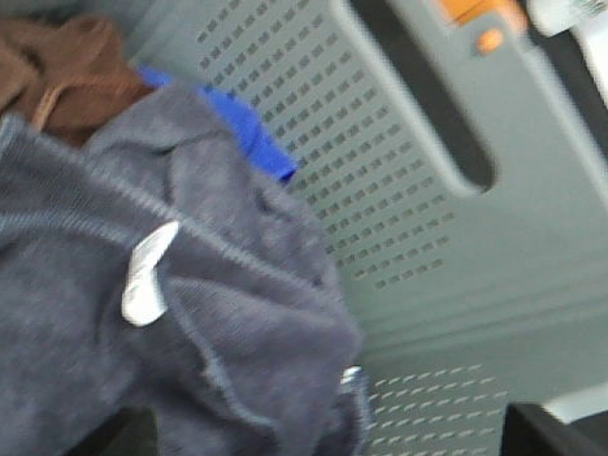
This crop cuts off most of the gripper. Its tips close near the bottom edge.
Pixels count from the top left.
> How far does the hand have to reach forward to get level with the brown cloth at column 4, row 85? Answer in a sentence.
Looking down the gripper's axis, the fingertips are behind the brown cloth at column 4, row 85 by 14.5 centimeters.
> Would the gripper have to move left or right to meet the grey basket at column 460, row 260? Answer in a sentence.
With respect to the fingers, the grey basket at column 460, row 260 is located on the right.
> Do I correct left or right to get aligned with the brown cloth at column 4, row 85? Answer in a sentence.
Aligning the TCP with the brown cloth at column 4, row 85 requires a shift to the left.
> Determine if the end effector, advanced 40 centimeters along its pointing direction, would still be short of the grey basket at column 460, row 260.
no
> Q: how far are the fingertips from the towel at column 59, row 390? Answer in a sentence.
The Euclidean distance from the gripper fingertips to the towel at column 59, row 390 is 14.0 centimeters.
